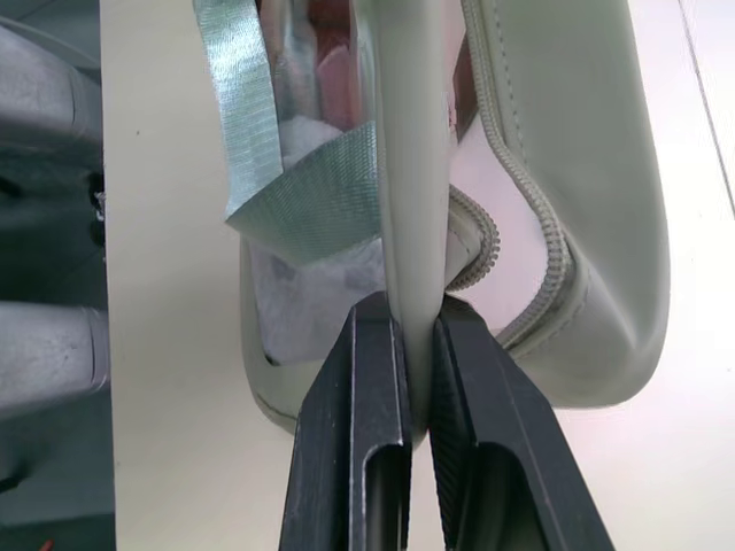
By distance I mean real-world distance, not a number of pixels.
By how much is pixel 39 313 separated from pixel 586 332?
41.4 cm

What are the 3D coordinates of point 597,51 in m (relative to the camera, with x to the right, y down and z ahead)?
(0.055, -0.052, 0.105)

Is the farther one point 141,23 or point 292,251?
point 141,23

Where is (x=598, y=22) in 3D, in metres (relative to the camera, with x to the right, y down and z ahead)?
(0.055, -0.058, 0.105)

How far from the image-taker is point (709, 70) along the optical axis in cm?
33.1

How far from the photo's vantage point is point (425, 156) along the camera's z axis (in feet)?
0.24

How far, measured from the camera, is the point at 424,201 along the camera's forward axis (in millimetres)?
75

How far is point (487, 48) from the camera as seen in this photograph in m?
0.10

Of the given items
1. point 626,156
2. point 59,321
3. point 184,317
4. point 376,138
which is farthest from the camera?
point 59,321

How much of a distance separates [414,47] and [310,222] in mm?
54

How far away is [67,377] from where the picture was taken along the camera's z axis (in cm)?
37.1

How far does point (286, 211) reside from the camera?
0.12 metres

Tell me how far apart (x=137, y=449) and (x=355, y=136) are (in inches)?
7.43

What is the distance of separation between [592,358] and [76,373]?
409 millimetres

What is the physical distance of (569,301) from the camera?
3.48 inches

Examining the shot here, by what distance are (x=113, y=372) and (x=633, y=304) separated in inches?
8.21

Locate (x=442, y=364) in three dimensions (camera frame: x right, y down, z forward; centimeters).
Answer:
(1.2, 1.4, 7.0)

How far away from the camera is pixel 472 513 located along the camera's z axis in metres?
0.06

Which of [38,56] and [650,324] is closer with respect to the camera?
[650,324]

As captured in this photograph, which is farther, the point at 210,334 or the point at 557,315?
the point at 210,334

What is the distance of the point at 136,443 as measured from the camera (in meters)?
0.20

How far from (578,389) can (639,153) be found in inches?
2.17

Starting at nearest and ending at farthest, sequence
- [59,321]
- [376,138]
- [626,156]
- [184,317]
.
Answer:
1. [376,138]
2. [626,156]
3. [184,317]
4. [59,321]
